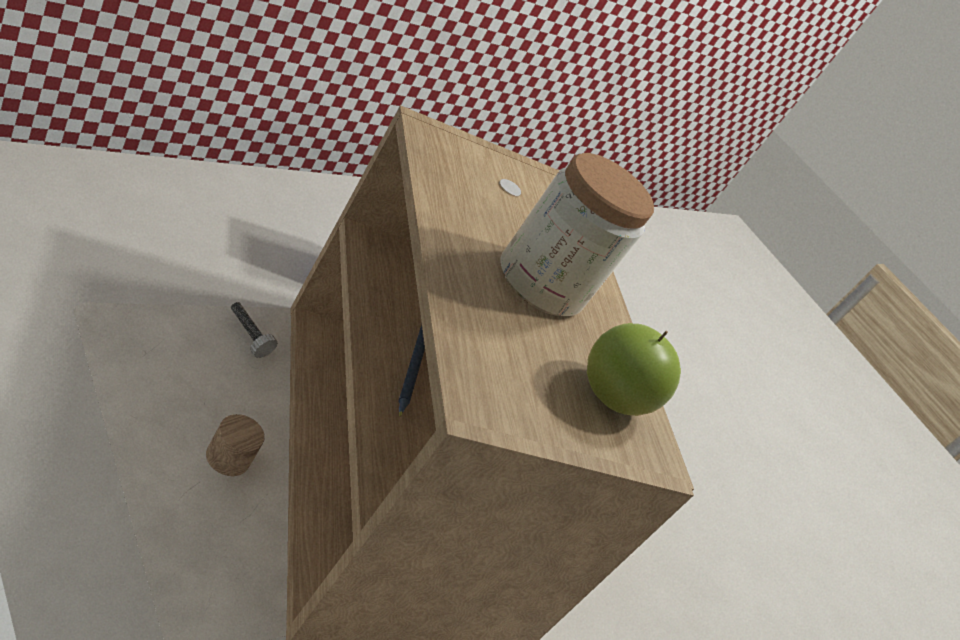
the pen located at (x=412, y=373) depth value ... 0.842 m
more distant of the bolt located at (x=259, y=339) / the cylinder located at (x=235, y=445) ... the bolt
the pen located at (x=412, y=373) / the jar located at (x=576, y=235) distance ... 0.213 m
camera depth of the spot at pixel (x=333, y=286) ... 1.043 m
the jar located at (x=576, y=235)-to-spot at pixel (x=487, y=217) depth gap ... 0.117 m
the spot at pixel (x=307, y=583) distance from viewpoint ... 0.809 m
excess range of the spot at pixel (x=474, y=119) relative to the spot at pixel (x=206, y=225) ... 0.386 m
